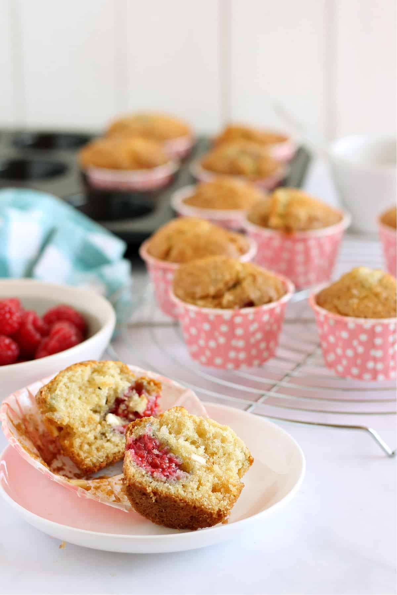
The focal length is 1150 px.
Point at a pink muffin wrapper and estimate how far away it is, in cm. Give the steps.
Pixel: (233, 331)
Endpoints: (184, 337), (281, 325)
Span in pixels = sqrt((281 - 184)^2 + (337 - 325)^2) = 98 px
Real span ≈ 5.9 cm
Depth = focal length * real span / span in pixels = 1150 * 5.9 / 98 = 69.2 cm
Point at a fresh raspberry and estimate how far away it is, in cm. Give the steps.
Pixel: (59, 339)
Endpoints: (34, 355), (76, 328)
Span in pixels = sqrt((76 - 34)^2 + (355 - 328)^2) = 50 px
Real span ≈ 2.9 cm
Depth = focal length * real span / span in pixels = 1150 * 2.9 / 50 = 66.7 cm
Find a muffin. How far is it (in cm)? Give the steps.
Pixel: (184, 469)
Endpoints: (125, 451), (242, 488)
Span in pixels = sqrt((242 - 125)^2 + (488 - 451)^2) = 123 px
Real span ≈ 5.8 cm
Depth = focal length * real span / span in pixels = 1150 * 5.8 / 123 = 54.2 cm
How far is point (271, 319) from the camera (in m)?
0.68
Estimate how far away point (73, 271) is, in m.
0.80
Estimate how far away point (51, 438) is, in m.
0.59
